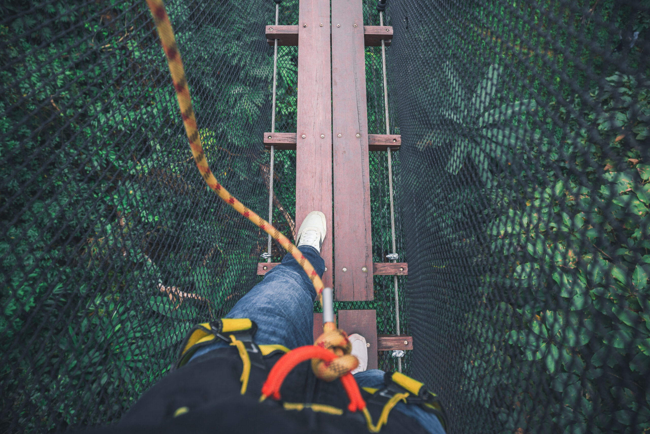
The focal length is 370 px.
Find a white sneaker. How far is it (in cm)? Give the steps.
Position in the image: (312, 230)
Opposite edges: (307, 244), (318, 211)
Apparent size = sqrt((318 - 307)^2 + (244 - 211)^2) = 35 px
Physical size: about 13.1 cm
Distance from the camera = focal length * physical size / apparent size = 370 * 13.1 / 35 = 138.5 cm
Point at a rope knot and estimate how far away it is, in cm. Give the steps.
Position in the image: (339, 349)
Opposite edges: (332, 380), (333, 323)
Apparent size = sqrt((333 - 332)^2 + (380 - 323)^2) = 57 px
Physical size: about 10.1 cm
Distance from the camera = focal length * physical size / apparent size = 370 * 10.1 / 57 = 65.6 cm
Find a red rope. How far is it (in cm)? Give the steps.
Position in the image: (304, 356)
Opposite edges: (273, 367), (357, 385)
Apparent size = sqrt((357 - 273)^2 + (385 - 367)^2) = 86 px
Physical size: about 14.4 cm
Distance from the camera = focal length * physical size / apparent size = 370 * 14.4 / 86 = 62.0 cm
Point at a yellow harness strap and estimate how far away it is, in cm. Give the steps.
Position in the image: (244, 361)
Opposite edges: (233, 334), (245, 392)
Apparent size = sqrt((245 - 233)^2 + (392 - 334)^2) = 59 px
Physical size: about 10.4 cm
Distance from the camera = focal length * physical size / apparent size = 370 * 10.4 / 59 = 65.2 cm
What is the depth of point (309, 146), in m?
1.509
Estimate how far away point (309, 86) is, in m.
1.573
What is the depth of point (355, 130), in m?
1.519
